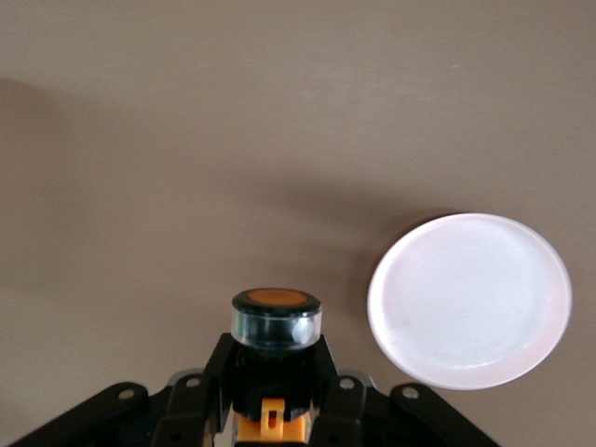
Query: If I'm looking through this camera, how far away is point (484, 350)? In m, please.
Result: 0.364 m.
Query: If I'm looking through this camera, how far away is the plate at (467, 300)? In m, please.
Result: 0.357 m.
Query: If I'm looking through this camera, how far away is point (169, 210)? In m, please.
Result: 0.396 m.
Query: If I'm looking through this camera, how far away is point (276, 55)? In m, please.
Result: 0.344 m.
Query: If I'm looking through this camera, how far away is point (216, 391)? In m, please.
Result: 0.121 m.
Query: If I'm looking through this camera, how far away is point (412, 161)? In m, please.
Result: 0.344 m.
